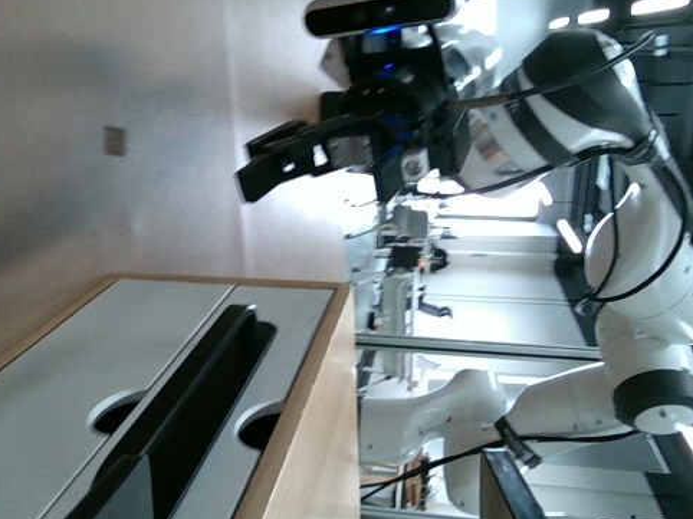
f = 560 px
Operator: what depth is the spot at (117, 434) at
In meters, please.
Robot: Roughly 0.284 m.
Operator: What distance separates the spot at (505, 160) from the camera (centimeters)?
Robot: Its depth is about 51.5 cm.
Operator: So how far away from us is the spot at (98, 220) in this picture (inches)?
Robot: Depth: 17.8 in.
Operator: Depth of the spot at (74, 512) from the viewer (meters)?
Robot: About 0.120 m.
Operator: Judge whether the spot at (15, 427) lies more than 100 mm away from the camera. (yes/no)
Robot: Yes
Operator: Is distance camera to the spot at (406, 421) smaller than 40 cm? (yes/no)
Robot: No
